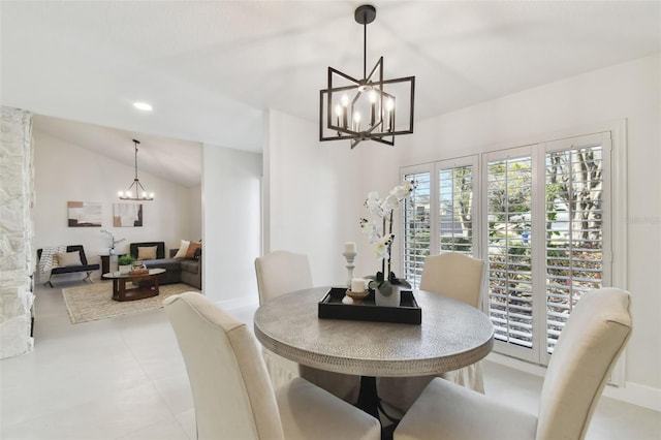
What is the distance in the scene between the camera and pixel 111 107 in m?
2.92

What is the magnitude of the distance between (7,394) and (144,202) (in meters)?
6.06

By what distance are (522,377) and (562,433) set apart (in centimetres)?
189

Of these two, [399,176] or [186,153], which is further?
[186,153]

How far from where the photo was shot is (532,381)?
2.27 metres

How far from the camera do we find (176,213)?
793cm

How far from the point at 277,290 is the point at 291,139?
174 centimetres

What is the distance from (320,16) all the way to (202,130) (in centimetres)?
255

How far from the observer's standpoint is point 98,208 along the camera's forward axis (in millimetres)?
6711

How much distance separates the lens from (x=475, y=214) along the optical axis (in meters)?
2.70

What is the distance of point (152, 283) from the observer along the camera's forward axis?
545 centimetres

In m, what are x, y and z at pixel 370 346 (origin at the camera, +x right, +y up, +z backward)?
(0.14, -0.46, -1.04)

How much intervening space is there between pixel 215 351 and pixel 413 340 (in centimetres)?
71

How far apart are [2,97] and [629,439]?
5.37 meters

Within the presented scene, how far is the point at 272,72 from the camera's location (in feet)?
7.29

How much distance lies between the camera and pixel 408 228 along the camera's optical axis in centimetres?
321

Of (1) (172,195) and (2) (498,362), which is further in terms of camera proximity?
(1) (172,195)

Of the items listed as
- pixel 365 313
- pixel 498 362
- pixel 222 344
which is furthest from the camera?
pixel 498 362

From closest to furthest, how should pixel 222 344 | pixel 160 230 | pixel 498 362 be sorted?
pixel 222 344
pixel 498 362
pixel 160 230

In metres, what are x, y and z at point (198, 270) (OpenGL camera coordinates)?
(-2.51, -0.96, -5.52)

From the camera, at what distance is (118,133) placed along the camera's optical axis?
5172 millimetres

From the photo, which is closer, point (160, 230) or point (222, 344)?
point (222, 344)

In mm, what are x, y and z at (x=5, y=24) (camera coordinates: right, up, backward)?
(-1886, 1136, -1679)
